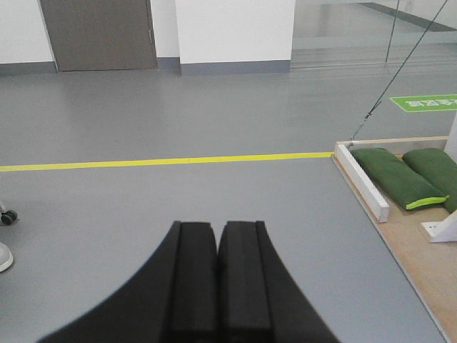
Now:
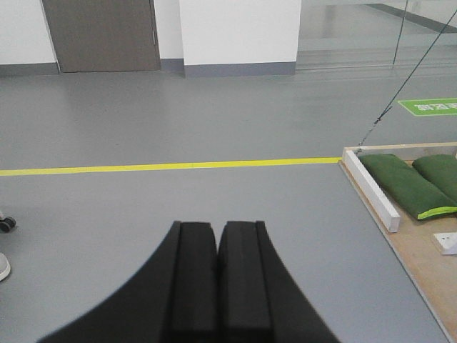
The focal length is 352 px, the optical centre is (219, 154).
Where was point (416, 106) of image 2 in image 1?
[407, 103]
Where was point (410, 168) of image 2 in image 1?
[400, 161]
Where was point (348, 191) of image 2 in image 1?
[340, 183]
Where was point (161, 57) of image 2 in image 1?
[158, 56]
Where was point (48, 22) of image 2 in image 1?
[45, 21]
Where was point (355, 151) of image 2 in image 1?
[347, 146]
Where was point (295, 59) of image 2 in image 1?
[289, 58]
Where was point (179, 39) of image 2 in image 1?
[175, 38]
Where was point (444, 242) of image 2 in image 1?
[431, 230]
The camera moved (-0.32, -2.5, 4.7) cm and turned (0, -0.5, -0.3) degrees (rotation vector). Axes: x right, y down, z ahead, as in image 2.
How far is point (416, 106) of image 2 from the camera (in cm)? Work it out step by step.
Match in image 1: (407, 103)
Lens distortion: small
With the camera's turn undone = (407, 103) rotated by (0, 0.5, 0.3) degrees = (411, 104)
Shift in x = 411 - 416 = -5 px, too small to triangulate
Depth ≈ 239.0 cm
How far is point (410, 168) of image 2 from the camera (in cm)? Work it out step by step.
Match in image 1: (400, 161)
Lens distortion: small
With the camera's turn undone = (400, 161) rotated by (0, 0.5, 0.3) degrees = (404, 162)
Shift in x = 404 - 410 = -6 px, too small to triangulate
Depth ≈ 159.5 cm
